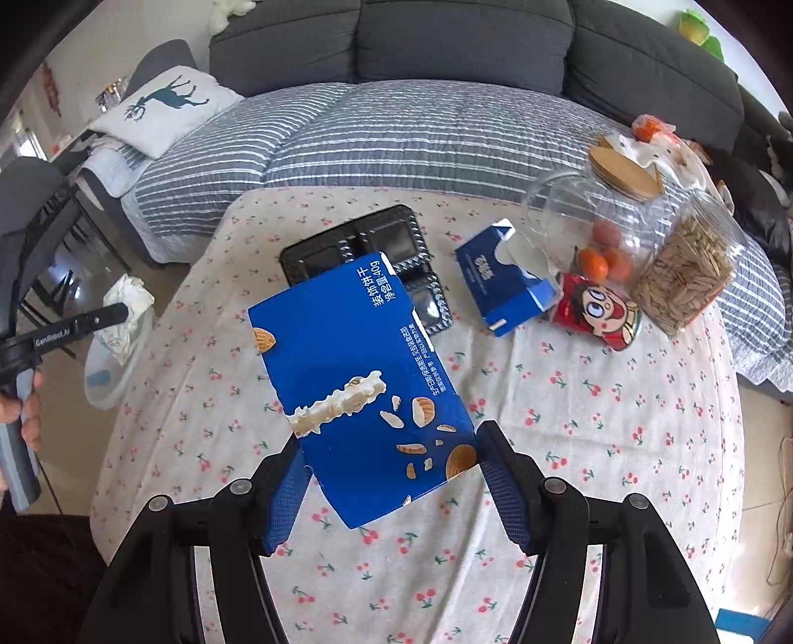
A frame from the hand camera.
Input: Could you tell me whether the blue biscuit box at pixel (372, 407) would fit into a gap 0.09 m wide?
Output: yep
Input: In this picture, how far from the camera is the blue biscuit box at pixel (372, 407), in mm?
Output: around 100 mm
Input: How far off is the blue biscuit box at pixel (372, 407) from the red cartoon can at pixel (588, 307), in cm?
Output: around 21.1 cm
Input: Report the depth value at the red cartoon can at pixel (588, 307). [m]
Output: around 0.218 m
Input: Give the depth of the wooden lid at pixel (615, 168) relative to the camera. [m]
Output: around 0.195 m
